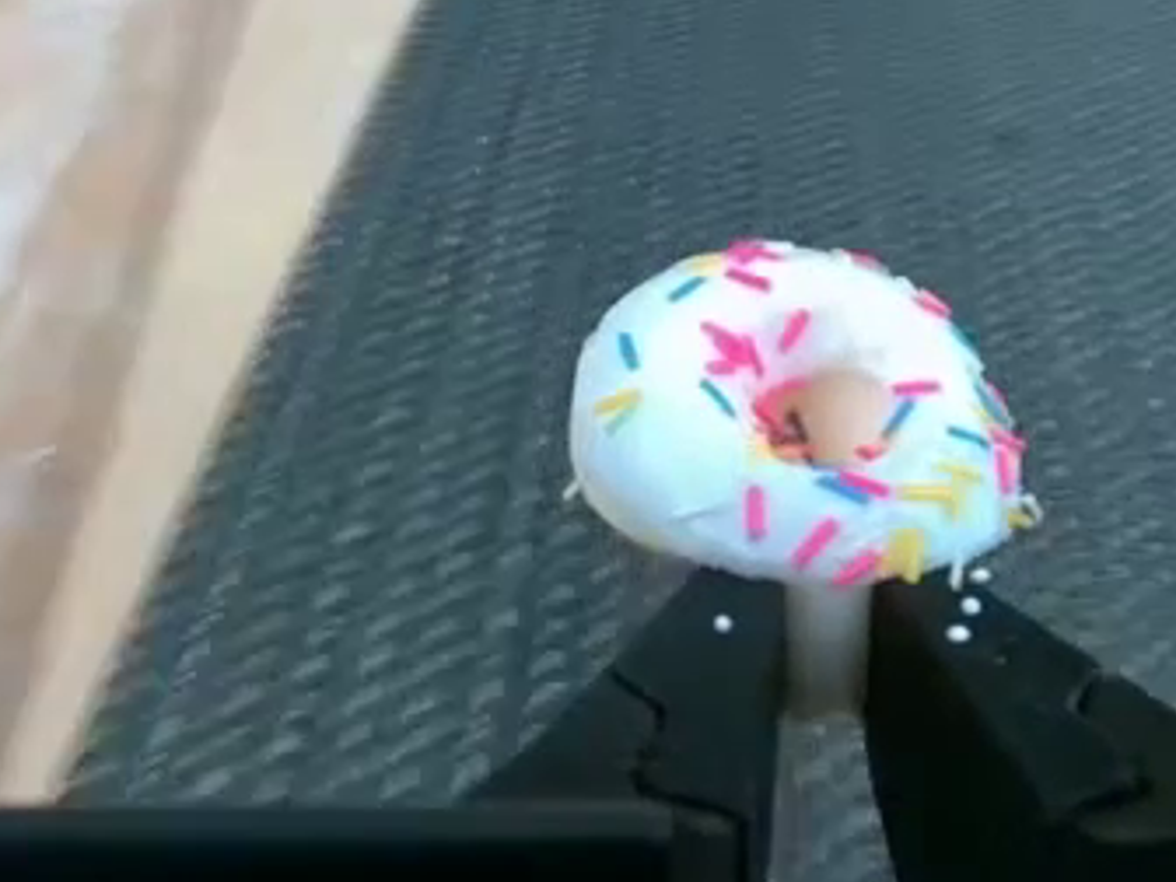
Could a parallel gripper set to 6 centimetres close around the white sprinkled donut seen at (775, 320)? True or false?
true

